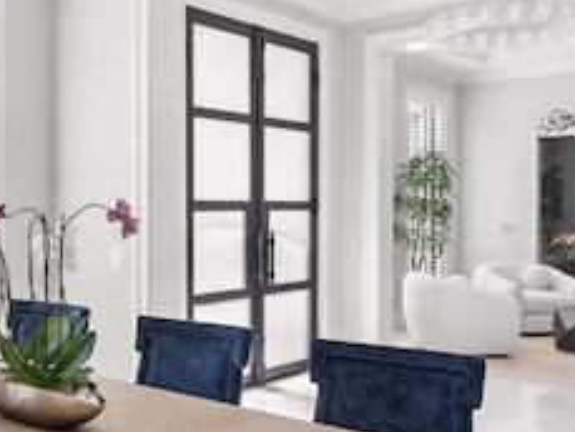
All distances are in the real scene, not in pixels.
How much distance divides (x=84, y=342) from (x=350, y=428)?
2.63ft

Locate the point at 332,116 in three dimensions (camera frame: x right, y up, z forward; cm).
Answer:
(32, 80, 670)

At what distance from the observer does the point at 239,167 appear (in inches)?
227

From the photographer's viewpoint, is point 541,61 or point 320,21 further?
point 541,61

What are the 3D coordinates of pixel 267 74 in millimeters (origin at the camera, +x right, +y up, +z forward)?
(-175, 1049, 6056)

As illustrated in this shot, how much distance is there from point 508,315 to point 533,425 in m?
2.26

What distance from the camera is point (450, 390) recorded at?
2.26 meters

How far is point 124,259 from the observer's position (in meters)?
4.55

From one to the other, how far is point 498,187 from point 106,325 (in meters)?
6.89

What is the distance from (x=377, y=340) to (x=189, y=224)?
7.49 ft

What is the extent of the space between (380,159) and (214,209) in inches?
74.8

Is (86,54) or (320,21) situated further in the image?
(320,21)

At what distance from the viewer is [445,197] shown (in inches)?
377

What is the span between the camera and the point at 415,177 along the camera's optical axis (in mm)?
9136

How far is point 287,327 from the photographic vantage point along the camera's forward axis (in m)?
6.30

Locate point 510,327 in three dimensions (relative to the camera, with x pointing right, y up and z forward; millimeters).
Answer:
(1834, -953, 7418)

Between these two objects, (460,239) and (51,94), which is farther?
(460,239)

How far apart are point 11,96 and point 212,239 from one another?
1.68 m

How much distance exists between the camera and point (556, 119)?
8.57 metres

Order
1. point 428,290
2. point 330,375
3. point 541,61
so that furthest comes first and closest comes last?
1. point 541,61
2. point 428,290
3. point 330,375

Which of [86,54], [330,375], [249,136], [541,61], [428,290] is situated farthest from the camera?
[541,61]

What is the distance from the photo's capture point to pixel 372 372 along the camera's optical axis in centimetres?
236

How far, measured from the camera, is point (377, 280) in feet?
22.5
